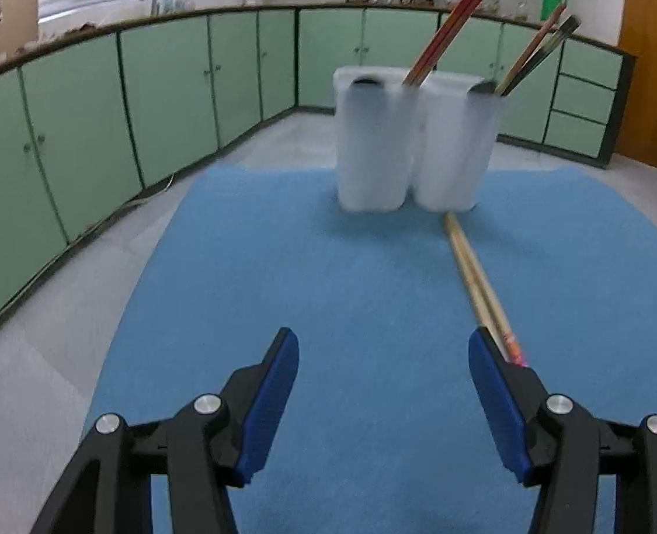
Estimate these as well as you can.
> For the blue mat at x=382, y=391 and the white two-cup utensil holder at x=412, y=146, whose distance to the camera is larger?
the white two-cup utensil holder
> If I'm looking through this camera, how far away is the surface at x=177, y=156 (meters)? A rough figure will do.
approx. 1.49 meters
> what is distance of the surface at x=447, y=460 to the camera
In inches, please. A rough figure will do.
approx. 6 inches
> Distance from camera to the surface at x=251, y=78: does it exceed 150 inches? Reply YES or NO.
NO
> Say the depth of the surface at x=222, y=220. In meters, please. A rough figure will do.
approx. 0.33 meters
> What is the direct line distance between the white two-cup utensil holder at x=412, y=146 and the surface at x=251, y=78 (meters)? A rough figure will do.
approx. 1.84 meters
